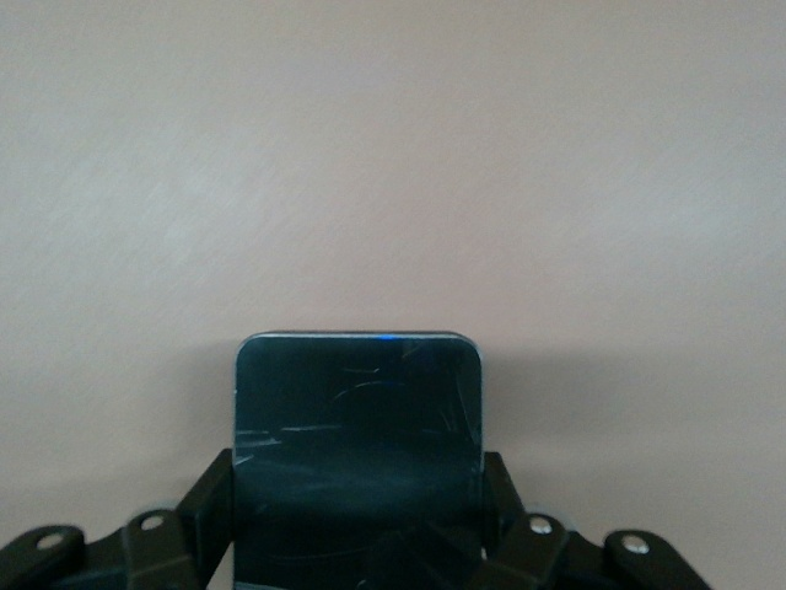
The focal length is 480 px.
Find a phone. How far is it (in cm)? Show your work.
Location: (359, 424)
Edges: (233, 460), (482, 460)
Apparent span = 482 - 233 = 249 px
Physical span: about 7.2 cm
Depth = focal length * physical span / apparent span = 480 * 7.2 / 249 = 13.9 cm
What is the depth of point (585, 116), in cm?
18.8
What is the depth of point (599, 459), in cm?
18.7
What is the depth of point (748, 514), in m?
0.195
